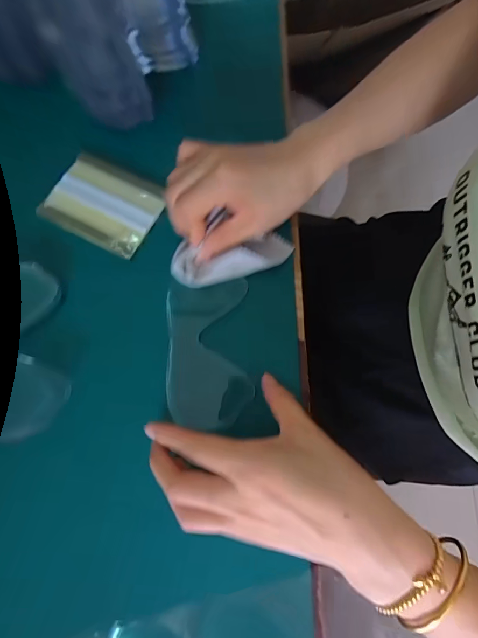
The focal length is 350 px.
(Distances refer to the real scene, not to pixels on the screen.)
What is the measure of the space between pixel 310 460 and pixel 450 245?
0.163 meters

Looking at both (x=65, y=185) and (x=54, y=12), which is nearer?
(x=54, y=12)

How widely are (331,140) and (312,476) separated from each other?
250 mm

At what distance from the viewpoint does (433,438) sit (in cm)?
34.7

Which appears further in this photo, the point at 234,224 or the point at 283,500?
the point at 234,224

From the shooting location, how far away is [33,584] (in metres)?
0.254

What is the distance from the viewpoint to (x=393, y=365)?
0.355m

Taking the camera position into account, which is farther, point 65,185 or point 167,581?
point 65,185

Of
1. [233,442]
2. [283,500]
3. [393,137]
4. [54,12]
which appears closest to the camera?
[283,500]

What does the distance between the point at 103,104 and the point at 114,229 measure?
0.120 m

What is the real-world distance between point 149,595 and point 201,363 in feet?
0.556

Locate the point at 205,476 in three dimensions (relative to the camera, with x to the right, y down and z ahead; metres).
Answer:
(-0.021, 0.097, 0.217)

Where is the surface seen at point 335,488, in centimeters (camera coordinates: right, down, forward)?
(5.4, 9.5, 19.8)

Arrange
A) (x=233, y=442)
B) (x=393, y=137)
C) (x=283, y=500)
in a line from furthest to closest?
(x=393, y=137), (x=233, y=442), (x=283, y=500)

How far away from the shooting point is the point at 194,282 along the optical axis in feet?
0.950

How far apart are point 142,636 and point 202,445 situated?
0.438 feet

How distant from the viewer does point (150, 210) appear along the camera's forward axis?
319 millimetres

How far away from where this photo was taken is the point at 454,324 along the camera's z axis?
0.740 feet

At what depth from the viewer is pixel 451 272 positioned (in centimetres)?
22.8

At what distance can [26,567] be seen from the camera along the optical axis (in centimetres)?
26.2

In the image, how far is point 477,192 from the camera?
0.202 meters

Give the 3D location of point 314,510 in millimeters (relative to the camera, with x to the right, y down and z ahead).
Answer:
(42, 105, 193)

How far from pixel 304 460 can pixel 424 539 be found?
7.4cm
